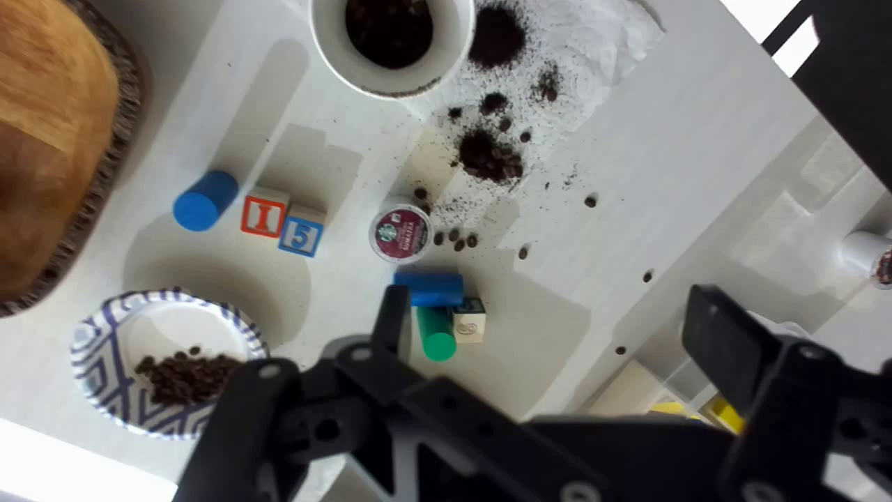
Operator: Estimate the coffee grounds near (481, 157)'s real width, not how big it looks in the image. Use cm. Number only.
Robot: 3.3
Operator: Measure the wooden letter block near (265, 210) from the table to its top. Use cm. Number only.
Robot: 3.1
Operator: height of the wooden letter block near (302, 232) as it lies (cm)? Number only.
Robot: 3.1
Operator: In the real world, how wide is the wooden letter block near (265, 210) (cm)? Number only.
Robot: 3.1
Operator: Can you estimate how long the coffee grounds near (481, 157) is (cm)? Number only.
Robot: 5.5
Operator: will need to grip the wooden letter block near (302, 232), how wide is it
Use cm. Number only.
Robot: 2.9
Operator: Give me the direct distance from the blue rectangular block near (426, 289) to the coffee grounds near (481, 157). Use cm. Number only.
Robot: 11.9
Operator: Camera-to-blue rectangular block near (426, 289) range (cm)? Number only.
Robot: 42.9
